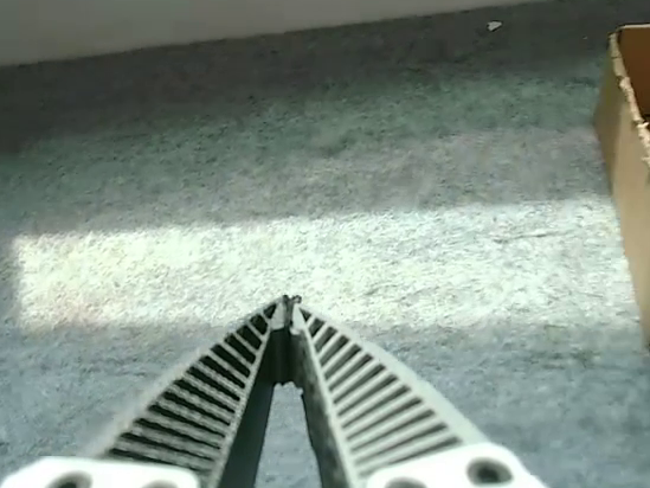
Depth estimate for the surface at 133,350, please. Answer in inches. Leave out the unit.
9.9
Figure out the depth difference between the surface at 128,167 and the closer surface at 626,129
Answer in inches. Leave out the unit.
4.4
What's the distance between the surface at 441,367 and the surface at 128,167? Answer in inches. Leave out the unit.
9.5
Could you check which is nearer to the camera, the surface at 441,367 or the surface at 443,64?
surface at 441,367
